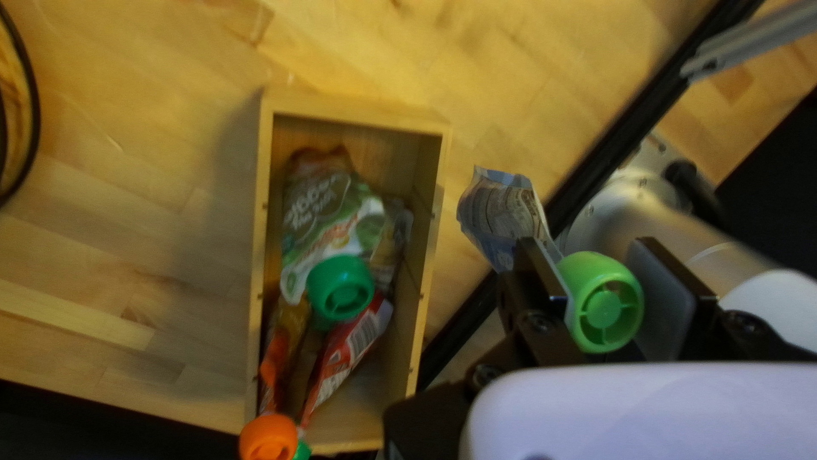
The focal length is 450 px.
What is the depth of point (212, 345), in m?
0.41
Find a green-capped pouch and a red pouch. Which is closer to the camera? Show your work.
Green-capped pouch: at (501, 212), depth ≈ 21.0 cm
Red pouch: at (349, 349), depth ≈ 33.8 cm
Depths: 21.0 < 33.8
Closer to the camera: green-capped pouch
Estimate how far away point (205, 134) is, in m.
0.33
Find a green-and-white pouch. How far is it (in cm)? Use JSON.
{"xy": [334, 222], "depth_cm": 25.4}
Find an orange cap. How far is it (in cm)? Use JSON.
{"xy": [269, 439], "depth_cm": 25.2}
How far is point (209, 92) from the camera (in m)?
0.31
